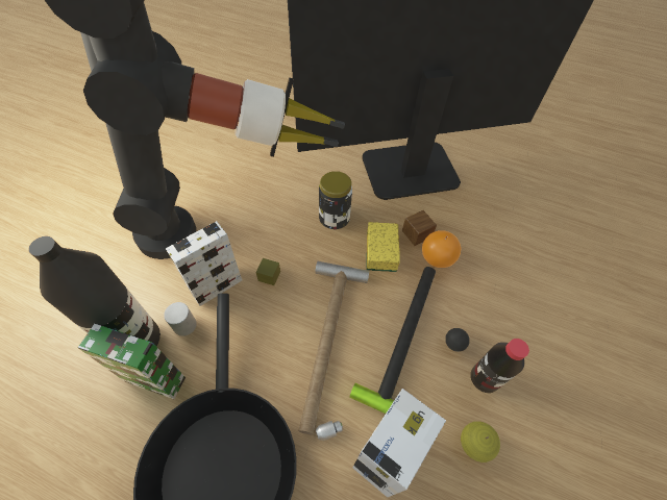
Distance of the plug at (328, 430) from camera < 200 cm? Yes.
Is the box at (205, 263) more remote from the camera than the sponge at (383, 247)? No.
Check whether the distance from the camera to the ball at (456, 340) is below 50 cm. No.
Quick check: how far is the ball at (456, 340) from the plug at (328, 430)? Roughly 27.7 cm.
